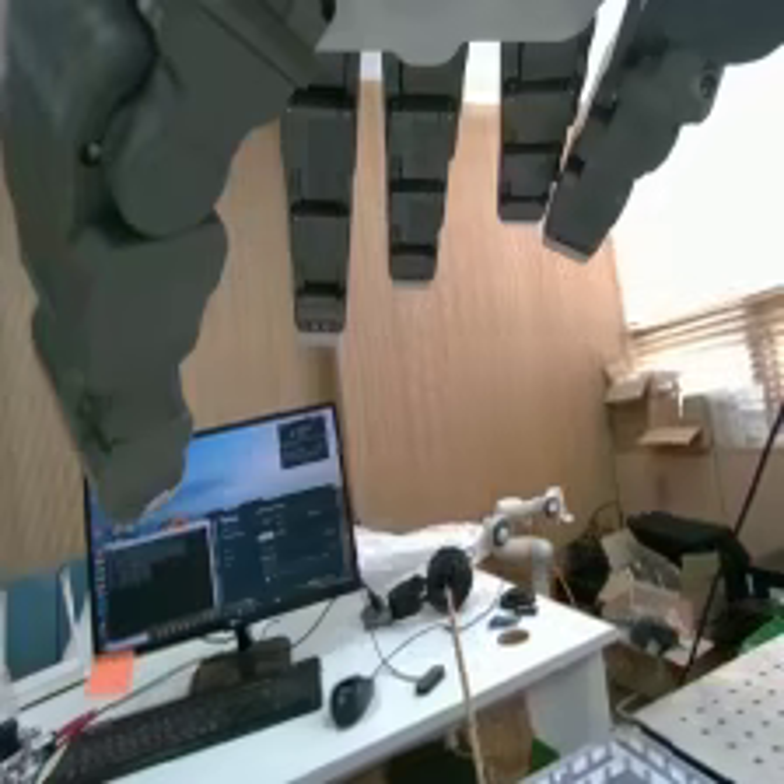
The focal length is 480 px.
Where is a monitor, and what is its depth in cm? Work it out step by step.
Pixel: (229, 526)
Edge pixels: (90, 560), (346, 500)
Apparent span = sqrt((346 - 90)^2 + (560 - 500)^2) = 263 px
Physical span: about 53.4 cm
Depth = focal length * physical span / apparent span = 480 * 53.4 / 263 = 97.5 cm
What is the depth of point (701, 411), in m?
2.848
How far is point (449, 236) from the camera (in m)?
3.136
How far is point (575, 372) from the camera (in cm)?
340.4
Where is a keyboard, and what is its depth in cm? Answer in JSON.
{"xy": [194, 719], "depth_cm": 83.7}
